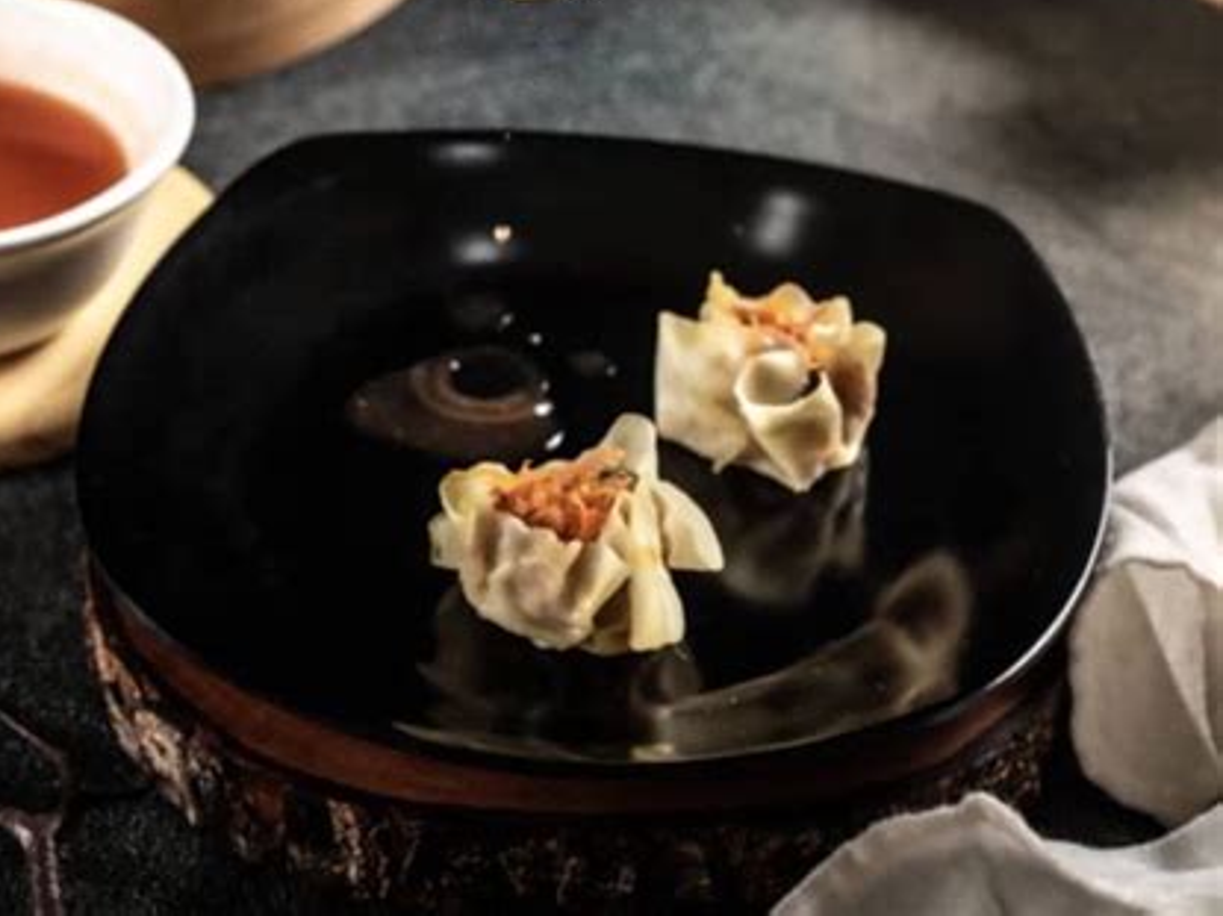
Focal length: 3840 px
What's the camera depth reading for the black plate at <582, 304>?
From where the picture was taken, the black plate at <582, 304> is about 78.3 cm away.
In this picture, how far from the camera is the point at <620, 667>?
Along the camera's viewing axis, the point at <620, 667> is 67.9 cm out.
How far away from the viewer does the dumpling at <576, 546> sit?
The estimated depth of the dumpling at <576, 546> from the camera is 67.4 cm.
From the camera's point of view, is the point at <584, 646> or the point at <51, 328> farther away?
Between the point at <51, 328> and the point at <584, 646>, the greater distance from the camera belongs to the point at <51, 328>.
